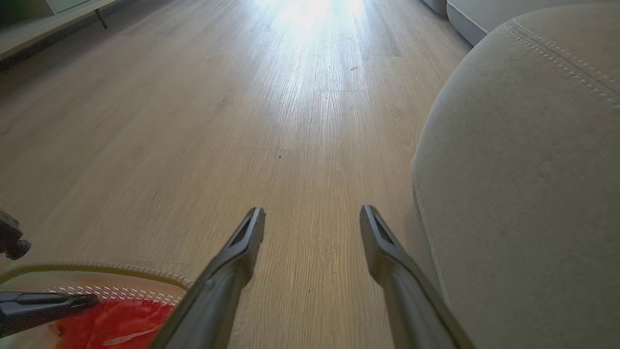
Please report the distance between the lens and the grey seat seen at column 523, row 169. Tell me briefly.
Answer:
Its depth is about 17.2 centimetres.
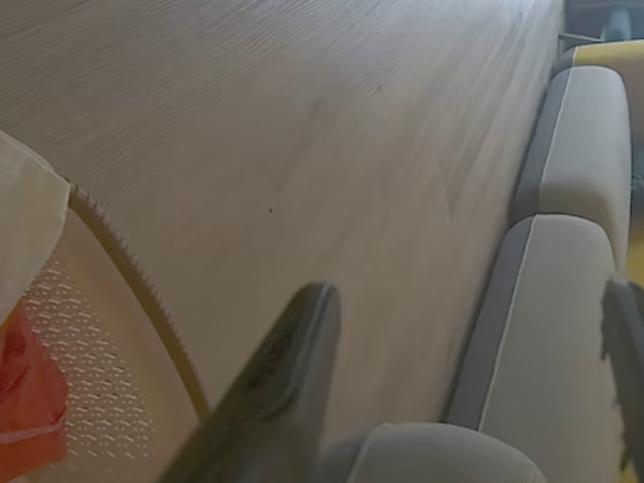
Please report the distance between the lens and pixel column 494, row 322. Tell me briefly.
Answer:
Its depth is about 158.8 centimetres.
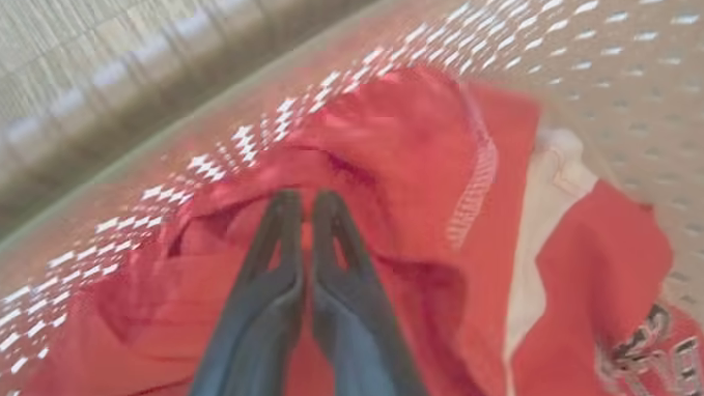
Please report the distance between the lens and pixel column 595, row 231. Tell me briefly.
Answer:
Its depth is about 21.2 centimetres.
